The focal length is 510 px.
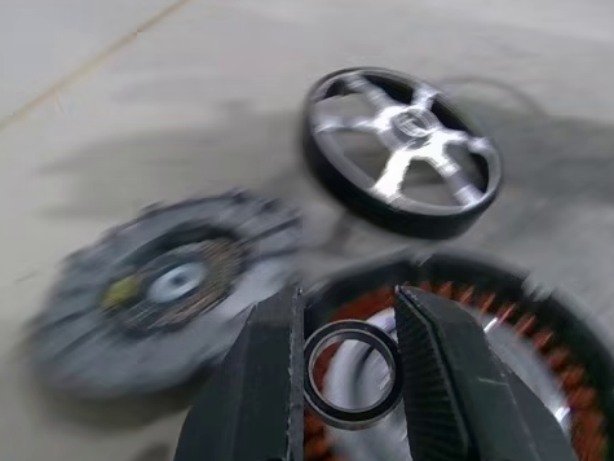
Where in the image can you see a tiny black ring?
(353,373)

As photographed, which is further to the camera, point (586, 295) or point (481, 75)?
point (481, 75)

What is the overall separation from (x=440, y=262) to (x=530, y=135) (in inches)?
4.53

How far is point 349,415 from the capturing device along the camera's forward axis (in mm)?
99

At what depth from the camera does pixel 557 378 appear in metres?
0.131

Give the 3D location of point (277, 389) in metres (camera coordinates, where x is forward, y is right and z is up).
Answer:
(0.066, -0.004, -0.021)

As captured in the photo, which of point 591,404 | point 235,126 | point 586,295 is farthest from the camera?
point 235,126

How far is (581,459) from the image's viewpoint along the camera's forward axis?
0.383 feet

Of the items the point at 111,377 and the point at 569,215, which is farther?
the point at 569,215

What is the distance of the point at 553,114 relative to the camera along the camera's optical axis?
0.247 meters

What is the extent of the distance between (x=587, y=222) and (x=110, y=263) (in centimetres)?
17.3

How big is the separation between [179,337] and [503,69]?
0.760 feet

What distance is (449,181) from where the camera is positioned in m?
0.189

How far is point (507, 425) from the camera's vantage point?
6.1 cm

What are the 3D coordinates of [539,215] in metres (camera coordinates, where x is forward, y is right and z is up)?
(0.196, 0.089, 0.006)

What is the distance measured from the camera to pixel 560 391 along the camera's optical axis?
12.9cm

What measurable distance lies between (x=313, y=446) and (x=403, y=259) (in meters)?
0.063

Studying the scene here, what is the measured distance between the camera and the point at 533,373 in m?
0.132
